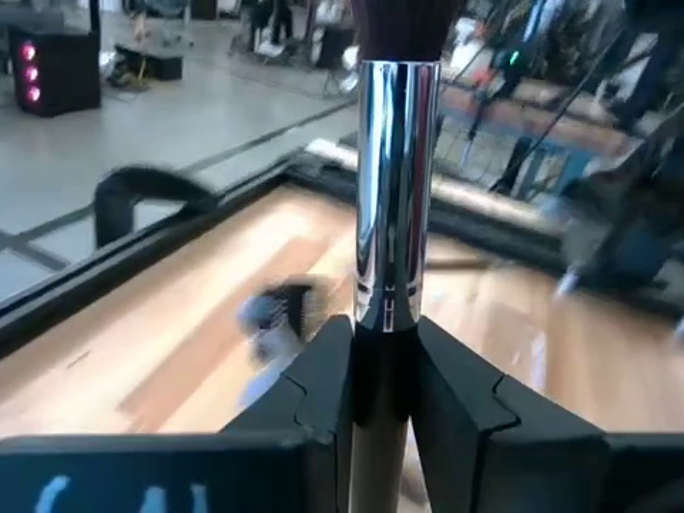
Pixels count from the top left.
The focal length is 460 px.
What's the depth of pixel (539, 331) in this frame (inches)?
About 14.5 in.

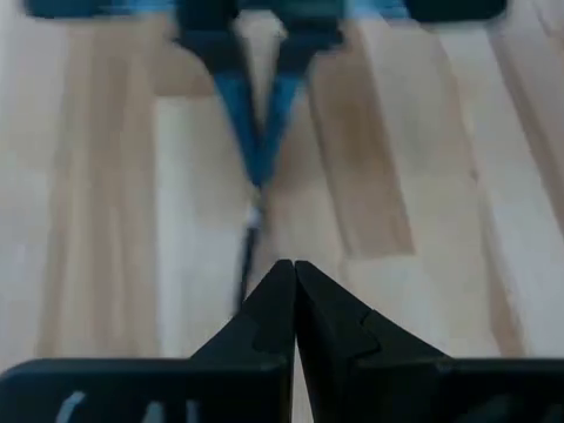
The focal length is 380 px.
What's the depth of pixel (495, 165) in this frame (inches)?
About 8.9 in.

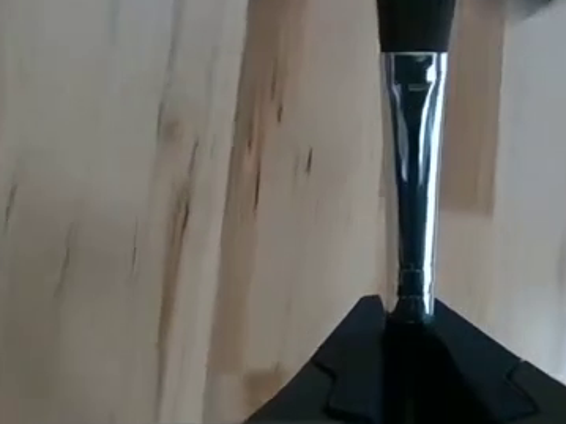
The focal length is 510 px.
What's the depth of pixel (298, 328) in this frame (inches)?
About 5.4 in.

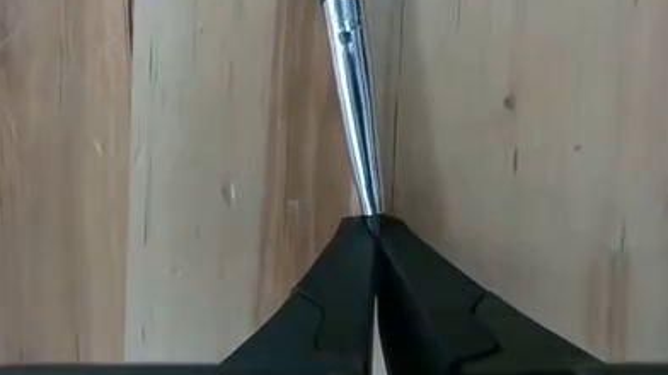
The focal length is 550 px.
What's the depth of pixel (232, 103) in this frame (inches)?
About 3.7 in.

